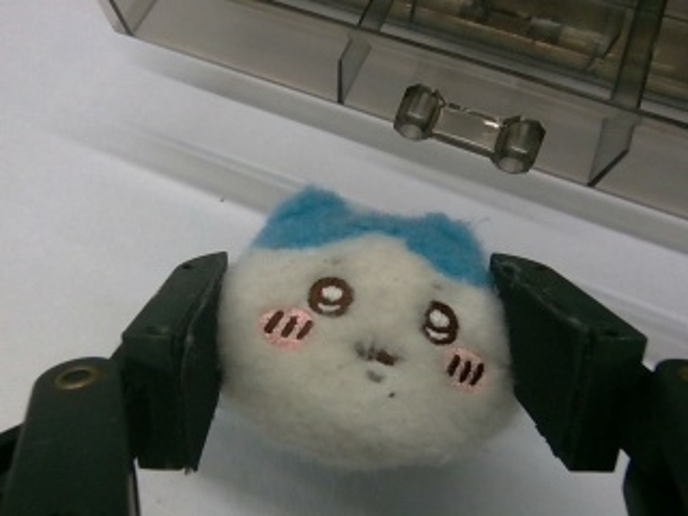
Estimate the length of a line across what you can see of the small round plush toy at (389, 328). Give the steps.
Actual span ≈ 5.3 cm
Edges: (220, 328), (504, 328)
Span in the image = 504 - 220 = 284 px
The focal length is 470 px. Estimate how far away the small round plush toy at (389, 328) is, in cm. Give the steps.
Distance = focal length · actual span / span in the image = 470 · 5.3 / 284 = 8.8 cm
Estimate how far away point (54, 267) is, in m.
0.152
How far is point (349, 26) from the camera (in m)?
0.106
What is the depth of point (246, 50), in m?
0.130
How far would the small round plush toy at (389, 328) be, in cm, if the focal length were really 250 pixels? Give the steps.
Distance = focal length · actual span / span in the image = 250 · 5.3 / 284 = 4.7 cm
